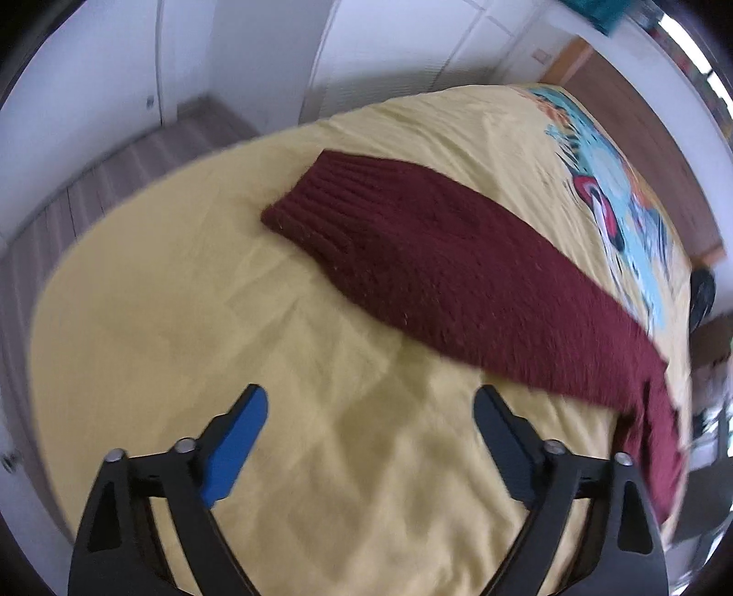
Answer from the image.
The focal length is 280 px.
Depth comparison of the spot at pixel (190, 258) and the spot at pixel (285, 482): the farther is the spot at pixel (190, 258).
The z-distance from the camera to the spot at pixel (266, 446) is 0.136 metres.
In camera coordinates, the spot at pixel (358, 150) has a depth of 0.236 metres.
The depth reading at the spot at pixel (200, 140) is 0.699 metres.
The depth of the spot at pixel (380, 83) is 0.670 metres.
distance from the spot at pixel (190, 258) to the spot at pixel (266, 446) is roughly 0.129 metres
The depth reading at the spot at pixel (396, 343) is 0.182 metres.
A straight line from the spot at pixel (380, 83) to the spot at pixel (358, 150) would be 0.700 metres long.
